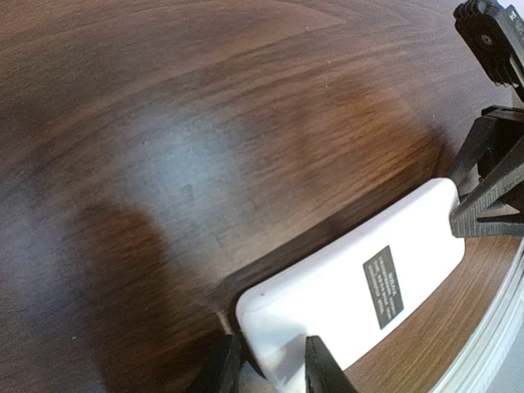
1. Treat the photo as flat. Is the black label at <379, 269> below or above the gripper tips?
The black label at <379, 269> appears above the gripper tips in the photo.
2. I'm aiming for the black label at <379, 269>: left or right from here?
Right, as far as I can tell.
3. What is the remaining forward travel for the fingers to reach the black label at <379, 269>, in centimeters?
2.5 centimeters forward.
